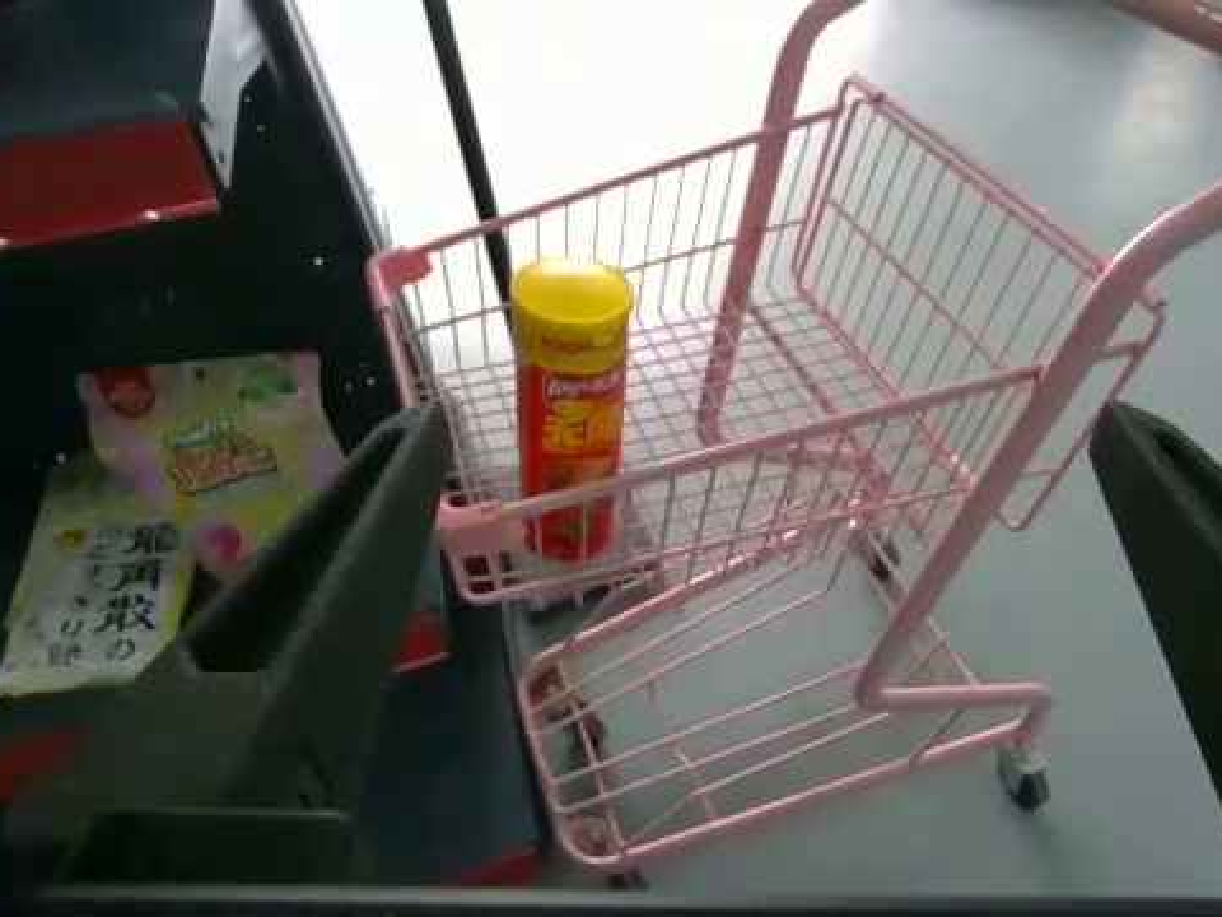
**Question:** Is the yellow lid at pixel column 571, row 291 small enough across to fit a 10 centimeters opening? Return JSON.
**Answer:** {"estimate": true}

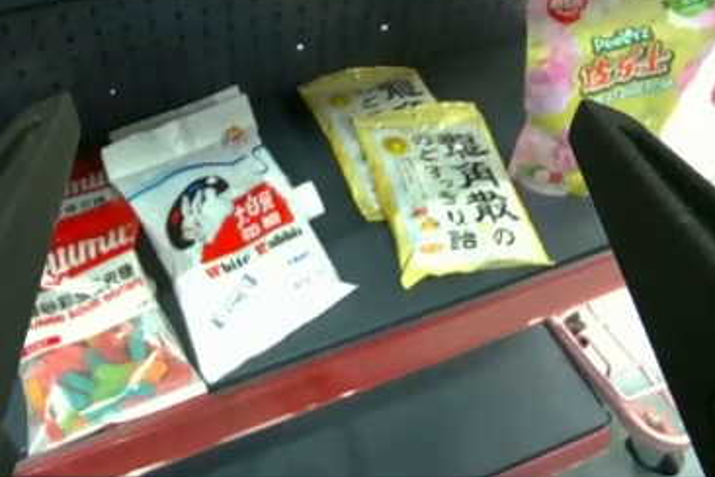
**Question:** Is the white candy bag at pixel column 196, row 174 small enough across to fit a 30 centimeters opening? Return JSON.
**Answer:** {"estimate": true}

